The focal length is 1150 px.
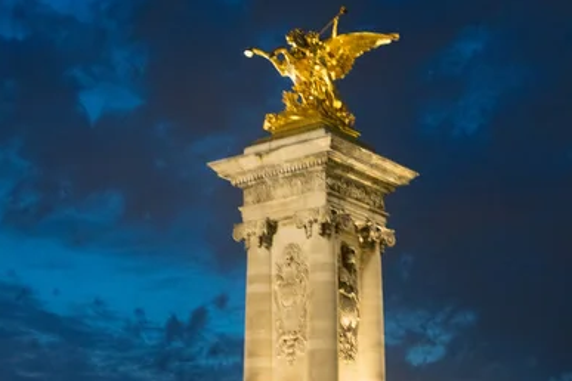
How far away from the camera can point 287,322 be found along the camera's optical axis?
69.3ft

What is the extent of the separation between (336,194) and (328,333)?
2.70 m

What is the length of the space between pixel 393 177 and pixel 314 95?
2328mm

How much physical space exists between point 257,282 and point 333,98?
13.0 feet

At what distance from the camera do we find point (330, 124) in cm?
2173

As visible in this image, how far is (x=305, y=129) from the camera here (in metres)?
21.6

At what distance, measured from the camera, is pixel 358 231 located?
22173 millimetres

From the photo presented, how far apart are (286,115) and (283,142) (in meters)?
0.86

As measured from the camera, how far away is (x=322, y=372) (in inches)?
796

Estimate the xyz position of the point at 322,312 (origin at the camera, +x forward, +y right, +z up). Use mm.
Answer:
(20584, 663, -2189)

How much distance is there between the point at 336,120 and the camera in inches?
878

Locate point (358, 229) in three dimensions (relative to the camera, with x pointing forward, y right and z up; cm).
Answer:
(2216, 140, -76)

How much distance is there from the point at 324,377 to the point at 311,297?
1498 mm

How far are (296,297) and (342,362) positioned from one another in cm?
147

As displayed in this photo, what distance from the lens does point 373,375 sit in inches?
847

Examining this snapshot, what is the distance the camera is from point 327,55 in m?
22.7

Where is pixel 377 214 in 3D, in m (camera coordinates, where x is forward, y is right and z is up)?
(22.62, 1.81, -0.48)

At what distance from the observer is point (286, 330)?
2106cm
